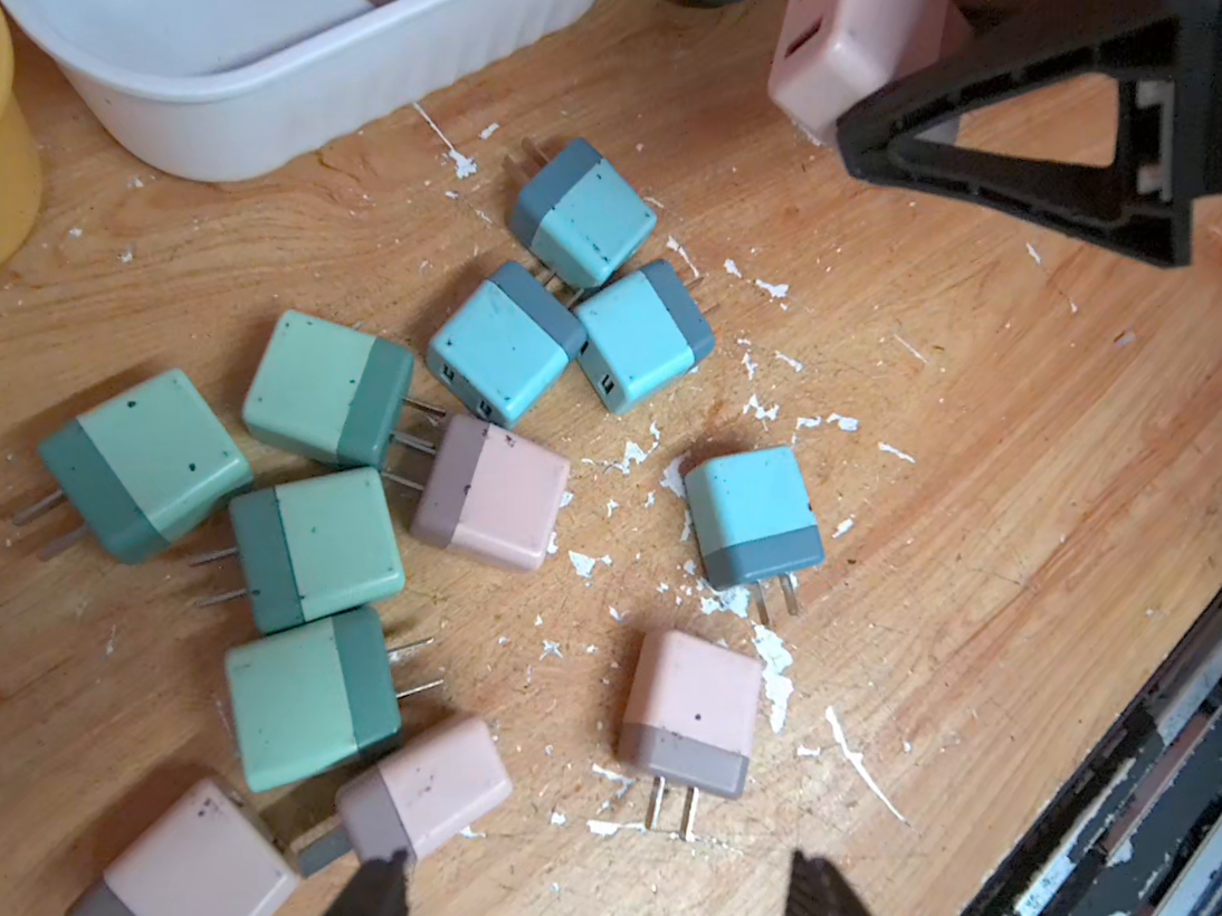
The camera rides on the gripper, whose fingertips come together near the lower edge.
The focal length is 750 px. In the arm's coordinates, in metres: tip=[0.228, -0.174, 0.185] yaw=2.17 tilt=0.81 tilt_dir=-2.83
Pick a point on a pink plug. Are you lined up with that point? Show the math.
Pink plug: pixel (427, 790)
Where the gripper would land if lowered straight down: (458, 795)
Offset right in the image ≈ -0.010 m
Offset up in the image ≈ 0.002 m
Image right, in the arm's axes = (cos(yaw), sin(yaw)) = (cos(2.17), sin(2.17)) = (-0.564, 0.826)
Image up, in the arm's axes = (-sin(yaw), cos(yaw)) = (-0.826, -0.564)
Move = offset right × image right + offset up × image up = -0.010 × (-0.564, 0.826) + 0.002 × (-0.826, -0.564) = (0.004, -0.009) m
Goal = tip + move = (0.228, -0.174) + (0.004, -0.009) = (0.232, -0.183) m
Distance to move = √(0.004² + (-0.009)²) = 0.010 m
Lined up (within 0.02 m)? 0.010 < 0.02, so yes
